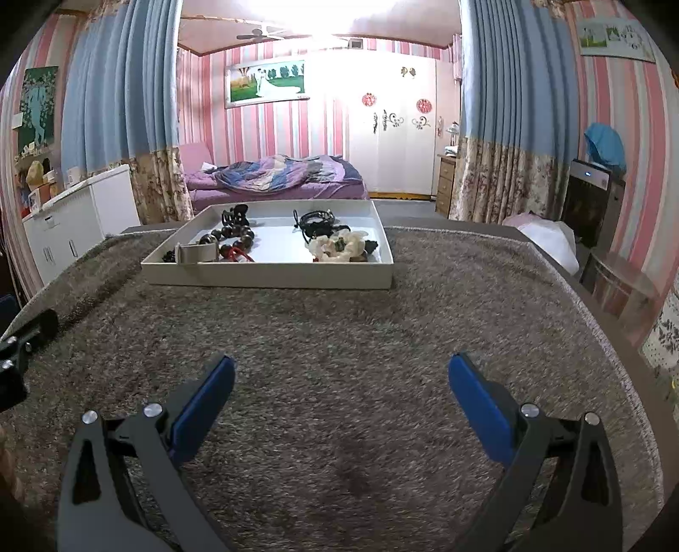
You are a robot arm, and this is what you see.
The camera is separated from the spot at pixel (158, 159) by 1.19 m.
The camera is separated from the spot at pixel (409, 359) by 0.21 m.
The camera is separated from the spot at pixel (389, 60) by 2.59 m.
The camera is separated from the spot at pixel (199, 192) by 2.17 m.
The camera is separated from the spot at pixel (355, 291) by 0.29 m.
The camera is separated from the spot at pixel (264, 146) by 3.62 m.
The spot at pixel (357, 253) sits 0.31 m from the camera.
